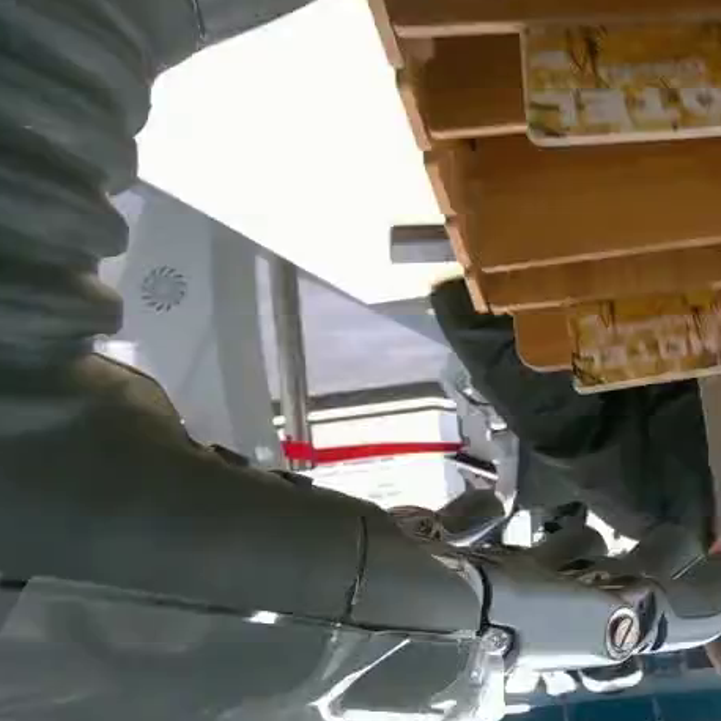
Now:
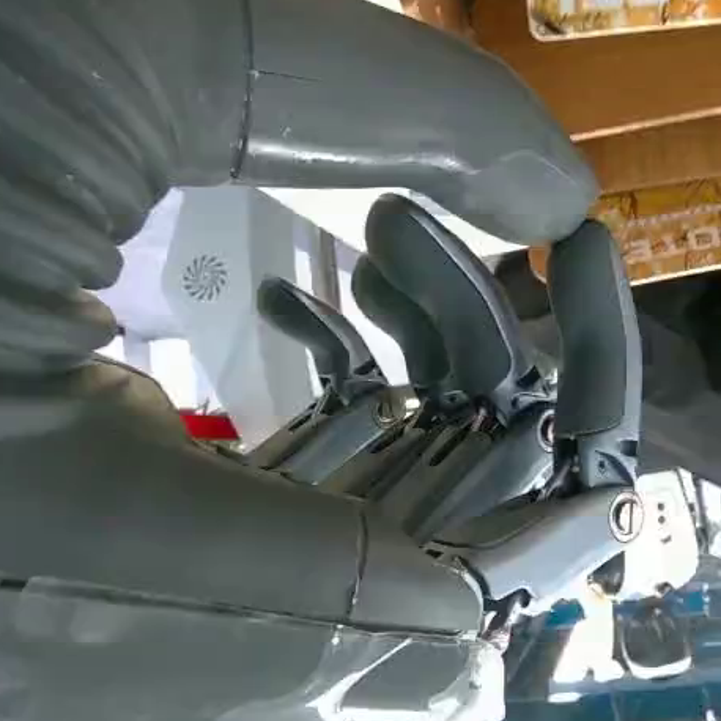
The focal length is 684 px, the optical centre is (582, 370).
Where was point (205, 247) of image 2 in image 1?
[165, 261]
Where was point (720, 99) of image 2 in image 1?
[690, 235]
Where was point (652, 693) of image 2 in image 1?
[606, 703]
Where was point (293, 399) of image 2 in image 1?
[251, 416]
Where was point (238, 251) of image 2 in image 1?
[199, 262]
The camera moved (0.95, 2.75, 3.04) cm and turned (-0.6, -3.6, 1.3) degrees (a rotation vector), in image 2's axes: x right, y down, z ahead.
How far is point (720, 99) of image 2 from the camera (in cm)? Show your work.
Same point in image 1: (690, 235)
Lens distortion: small
Corrected for the turn = (690, 235) rotated by (0.6, 3.6, -1.3) degrees = (732, 223)
Parallax in y = 223 - 99 = 124 px
Pixels from centre = 223 - 370 = -147 px
Depth = (focal length * move down - pixels from centre * move ahead) / parallax = (684 * 2.75 - (-147) * 3.04) / 124 = (1881 - (-446.88)) / 124 = 2327.88 / 124 = 18.8 cm
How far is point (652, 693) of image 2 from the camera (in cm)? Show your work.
Same point in image 1: (606, 703)
Lens distortion: small
Corrected for the turn = (606, 703) rotated by (0.6, 3.6, -1.3) degrees = (656, 695)
Parallax in x = 656 - 652 = 4 px, too small to triangulate
Estimated depth ~ 383.0 cm
